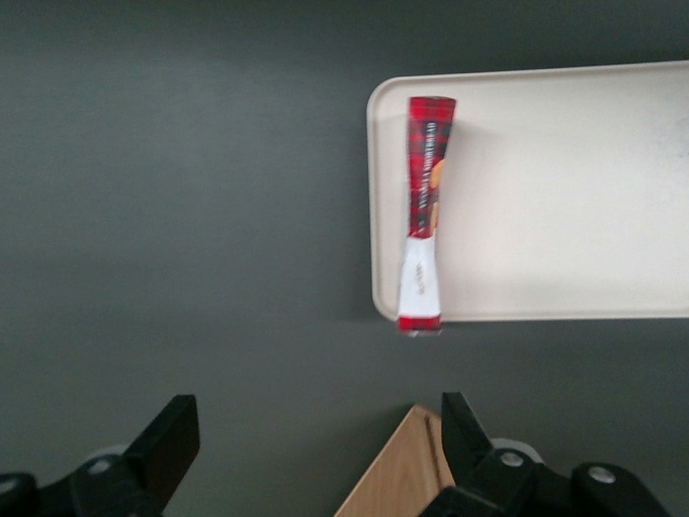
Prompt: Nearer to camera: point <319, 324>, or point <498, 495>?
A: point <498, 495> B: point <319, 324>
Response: A

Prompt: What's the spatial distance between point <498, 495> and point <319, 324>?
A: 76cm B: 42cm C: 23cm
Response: B

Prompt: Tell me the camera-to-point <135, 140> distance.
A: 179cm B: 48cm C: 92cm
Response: B

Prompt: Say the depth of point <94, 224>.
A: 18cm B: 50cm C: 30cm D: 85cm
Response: B

